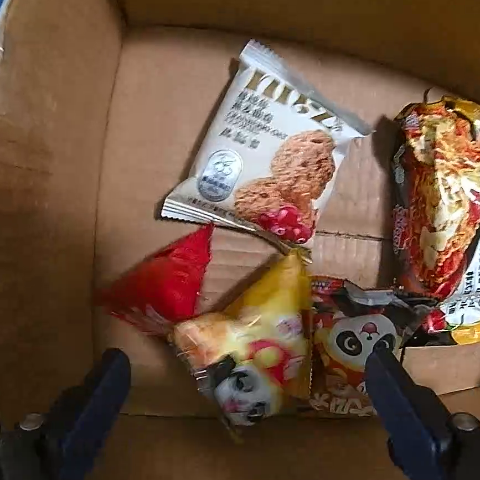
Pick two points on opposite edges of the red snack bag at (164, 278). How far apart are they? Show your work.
Actual span ≈ 3.6 cm
Endpoints: (149, 255), (191, 317)
Span in the image = √((191 - 149)² + (317 - 255)²) = 75 px
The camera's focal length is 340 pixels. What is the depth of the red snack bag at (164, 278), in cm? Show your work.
Depth = focal length × actual span / span in the image = 340 × 3.6 / 75 = 16.3 cm
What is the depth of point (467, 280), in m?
0.172
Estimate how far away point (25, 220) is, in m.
0.099
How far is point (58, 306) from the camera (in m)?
0.129
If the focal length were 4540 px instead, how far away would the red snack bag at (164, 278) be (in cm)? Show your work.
Depth = focal length × actual span / span in the image = 4540 × 3.6 / 75 = 217.9 cm
